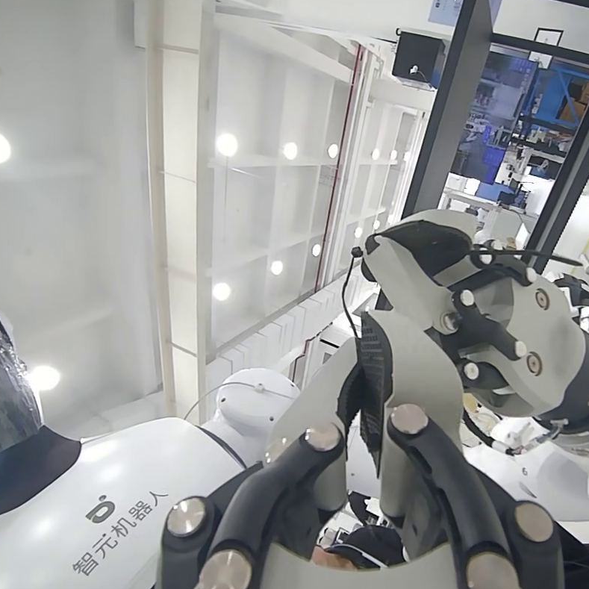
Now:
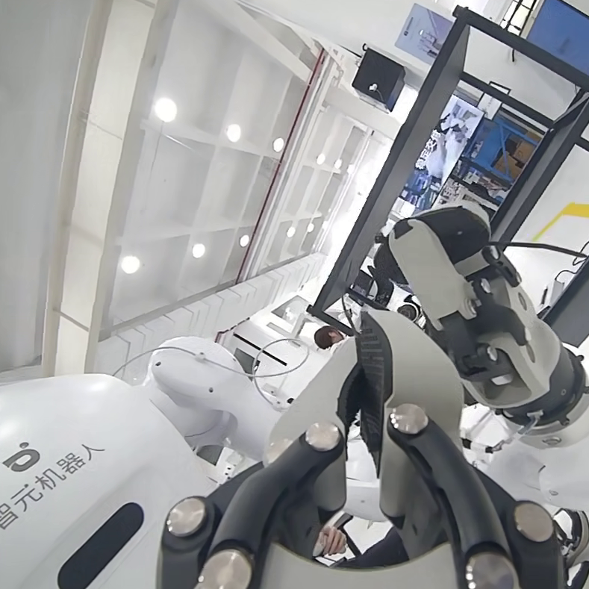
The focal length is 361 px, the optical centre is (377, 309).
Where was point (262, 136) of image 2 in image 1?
[317, 146]
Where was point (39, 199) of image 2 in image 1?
[139, 248]
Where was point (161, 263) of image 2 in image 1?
[247, 285]
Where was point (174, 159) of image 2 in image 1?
[242, 188]
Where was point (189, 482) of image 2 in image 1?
hidden
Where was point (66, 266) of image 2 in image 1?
[171, 301]
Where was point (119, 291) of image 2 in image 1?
[216, 317]
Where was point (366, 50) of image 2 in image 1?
[400, 34]
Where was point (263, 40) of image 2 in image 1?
[300, 55]
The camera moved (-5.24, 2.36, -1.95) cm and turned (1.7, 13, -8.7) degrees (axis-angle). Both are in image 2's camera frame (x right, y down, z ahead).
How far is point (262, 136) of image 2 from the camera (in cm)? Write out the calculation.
In image 1: (317, 146)
Lens distortion: small
With the camera's turn undone = (317, 146) rotated by (-1.7, -13, 8.7) degrees = (256, 136)
Shift in x = 256 − 262 = -6 px, too small to triangulate
Depth ≈ 410.5 cm
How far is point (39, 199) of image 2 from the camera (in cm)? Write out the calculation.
In image 1: (139, 248)
Lens distortion: too large to triangulate
Depth ≈ 246.5 cm
